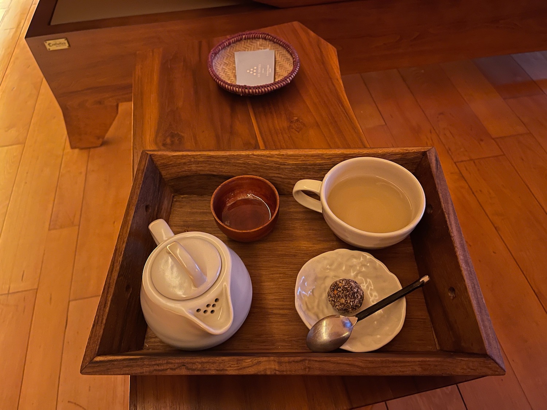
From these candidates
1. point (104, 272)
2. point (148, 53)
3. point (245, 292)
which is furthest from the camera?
point (104, 272)

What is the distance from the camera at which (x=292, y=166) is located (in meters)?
0.61

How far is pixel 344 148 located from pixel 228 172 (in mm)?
200

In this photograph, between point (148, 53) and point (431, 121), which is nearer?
point (148, 53)

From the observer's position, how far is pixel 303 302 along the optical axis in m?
0.52

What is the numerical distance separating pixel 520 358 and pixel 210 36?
141 centimetres

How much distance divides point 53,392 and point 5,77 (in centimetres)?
170

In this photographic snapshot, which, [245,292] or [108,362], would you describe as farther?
[245,292]

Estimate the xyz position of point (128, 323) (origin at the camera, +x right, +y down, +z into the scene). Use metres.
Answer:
(-0.19, 0.16, 0.47)

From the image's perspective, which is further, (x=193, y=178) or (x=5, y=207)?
(x=5, y=207)

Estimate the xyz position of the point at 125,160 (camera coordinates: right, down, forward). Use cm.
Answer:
(-62, -18, 151)

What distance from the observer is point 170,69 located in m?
0.91

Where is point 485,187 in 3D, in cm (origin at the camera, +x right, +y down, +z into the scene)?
(80, -6, 137)

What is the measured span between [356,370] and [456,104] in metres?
1.61

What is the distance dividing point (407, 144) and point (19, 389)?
5.21ft

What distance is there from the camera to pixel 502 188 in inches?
53.8

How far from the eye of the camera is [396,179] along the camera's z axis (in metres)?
0.56

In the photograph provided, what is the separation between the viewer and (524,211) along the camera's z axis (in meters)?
1.30

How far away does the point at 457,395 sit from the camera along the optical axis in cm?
96

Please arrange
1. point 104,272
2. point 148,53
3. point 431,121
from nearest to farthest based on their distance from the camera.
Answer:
point 148,53, point 104,272, point 431,121

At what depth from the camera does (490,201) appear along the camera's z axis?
4.37 feet

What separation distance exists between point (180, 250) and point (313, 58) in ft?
2.24

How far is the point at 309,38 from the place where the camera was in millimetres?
973
